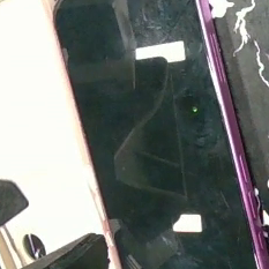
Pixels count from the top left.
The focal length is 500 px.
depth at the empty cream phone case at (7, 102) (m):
0.266
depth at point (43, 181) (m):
0.259
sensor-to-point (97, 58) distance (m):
0.221
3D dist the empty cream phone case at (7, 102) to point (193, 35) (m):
0.112
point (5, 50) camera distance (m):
0.260
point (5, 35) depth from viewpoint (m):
0.258
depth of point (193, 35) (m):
0.192
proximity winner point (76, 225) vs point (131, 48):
point (131, 48)
